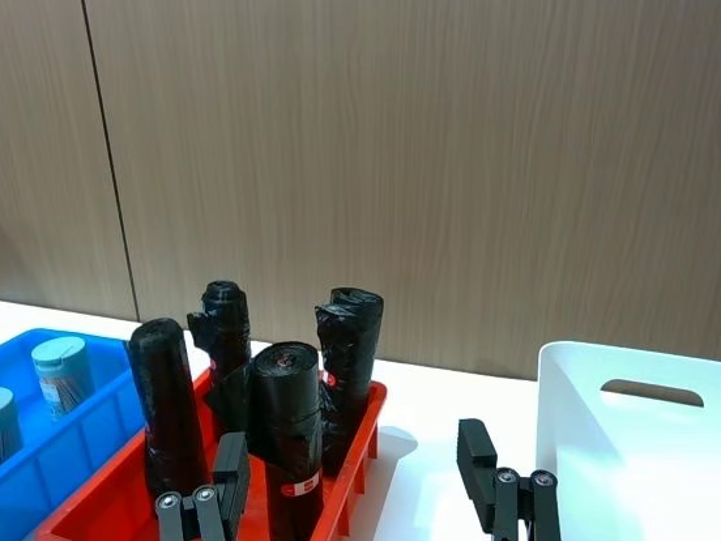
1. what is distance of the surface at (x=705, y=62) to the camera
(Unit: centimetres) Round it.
47 centimetres or so.
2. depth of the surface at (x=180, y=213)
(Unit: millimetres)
It's about 675 millimetres away.
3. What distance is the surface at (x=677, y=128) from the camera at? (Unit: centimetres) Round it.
It's about 49 centimetres away.
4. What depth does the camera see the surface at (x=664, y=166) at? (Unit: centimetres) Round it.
Depth: 51 centimetres.
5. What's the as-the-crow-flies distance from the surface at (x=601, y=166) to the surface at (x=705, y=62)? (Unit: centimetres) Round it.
Somewhere around 12 centimetres.
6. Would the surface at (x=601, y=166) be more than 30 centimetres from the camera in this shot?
Yes
